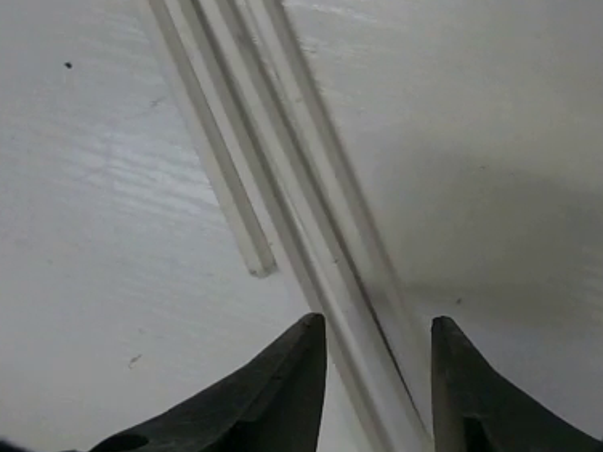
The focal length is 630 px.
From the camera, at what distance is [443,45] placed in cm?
14.1

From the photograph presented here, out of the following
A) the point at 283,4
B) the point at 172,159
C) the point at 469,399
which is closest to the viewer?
the point at 469,399

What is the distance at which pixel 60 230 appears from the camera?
18.6 cm

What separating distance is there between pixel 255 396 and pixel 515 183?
86 millimetres

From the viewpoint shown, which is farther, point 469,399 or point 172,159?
point 172,159

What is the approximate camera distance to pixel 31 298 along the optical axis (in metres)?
0.198

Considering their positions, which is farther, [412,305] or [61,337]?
[61,337]

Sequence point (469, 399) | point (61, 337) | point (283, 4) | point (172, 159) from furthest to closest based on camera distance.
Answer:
point (61, 337) > point (172, 159) > point (283, 4) > point (469, 399)

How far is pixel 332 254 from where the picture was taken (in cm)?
16.6

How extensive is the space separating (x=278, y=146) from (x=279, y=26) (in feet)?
0.092

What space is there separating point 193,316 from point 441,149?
86 millimetres

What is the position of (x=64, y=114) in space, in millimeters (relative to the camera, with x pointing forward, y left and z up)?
(172, 59, 28)

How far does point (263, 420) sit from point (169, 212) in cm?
9.6

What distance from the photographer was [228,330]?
0.605 feet

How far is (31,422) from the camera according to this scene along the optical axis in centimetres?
21.8

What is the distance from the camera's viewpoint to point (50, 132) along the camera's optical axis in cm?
17.5

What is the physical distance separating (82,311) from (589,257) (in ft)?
0.472

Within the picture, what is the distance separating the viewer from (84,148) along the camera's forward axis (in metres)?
0.174

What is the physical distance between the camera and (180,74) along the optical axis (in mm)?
158

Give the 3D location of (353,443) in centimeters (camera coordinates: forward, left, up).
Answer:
(18.9, -1.6, -6.6)

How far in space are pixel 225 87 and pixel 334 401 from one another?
0.093m

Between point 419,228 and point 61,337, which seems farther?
point 61,337

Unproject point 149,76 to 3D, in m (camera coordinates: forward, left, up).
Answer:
(0.162, 0.036, 0.036)
